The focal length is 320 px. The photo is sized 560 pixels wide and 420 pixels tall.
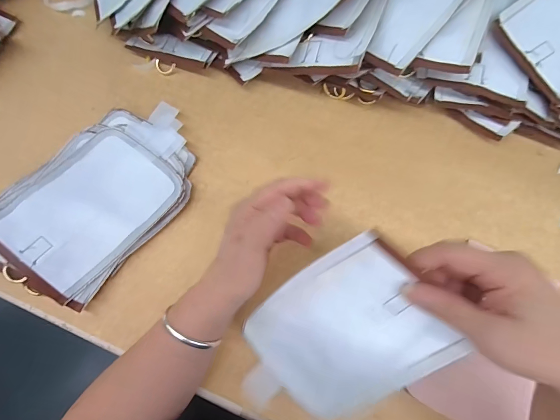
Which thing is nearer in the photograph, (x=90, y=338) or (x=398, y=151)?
(x=90, y=338)

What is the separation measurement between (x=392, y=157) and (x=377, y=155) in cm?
1.7

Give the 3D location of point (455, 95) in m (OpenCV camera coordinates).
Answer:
(0.203, -0.132, 0.391)

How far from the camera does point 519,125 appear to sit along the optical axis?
39.1cm

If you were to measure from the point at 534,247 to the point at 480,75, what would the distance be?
0.202 metres

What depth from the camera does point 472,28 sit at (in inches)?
14.30

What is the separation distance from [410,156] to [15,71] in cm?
52.8

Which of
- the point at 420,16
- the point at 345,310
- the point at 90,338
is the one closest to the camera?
the point at 345,310

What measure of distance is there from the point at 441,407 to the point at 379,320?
168 mm

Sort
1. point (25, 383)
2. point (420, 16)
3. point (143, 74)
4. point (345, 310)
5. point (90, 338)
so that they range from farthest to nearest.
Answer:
point (25, 383), point (143, 74), point (420, 16), point (90, 338), point (345, 310)

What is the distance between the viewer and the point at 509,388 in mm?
309

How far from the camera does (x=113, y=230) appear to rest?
0.345 m

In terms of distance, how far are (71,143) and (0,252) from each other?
14.2cm

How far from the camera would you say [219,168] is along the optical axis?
0.394 m

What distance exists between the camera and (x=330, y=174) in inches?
15.42

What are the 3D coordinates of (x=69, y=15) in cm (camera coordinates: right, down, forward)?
(-29.8, -27.4, 45.0)

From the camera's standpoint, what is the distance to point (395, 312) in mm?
246

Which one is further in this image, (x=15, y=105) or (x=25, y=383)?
(x=25, y=383)

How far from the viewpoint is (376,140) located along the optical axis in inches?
15.96

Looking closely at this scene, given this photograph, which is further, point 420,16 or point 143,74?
point 143,74

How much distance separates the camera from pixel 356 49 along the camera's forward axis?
1.145 ft

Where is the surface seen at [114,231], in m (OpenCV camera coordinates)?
(-0.184, 0.024, 0.345)

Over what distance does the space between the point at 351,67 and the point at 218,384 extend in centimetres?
35.5
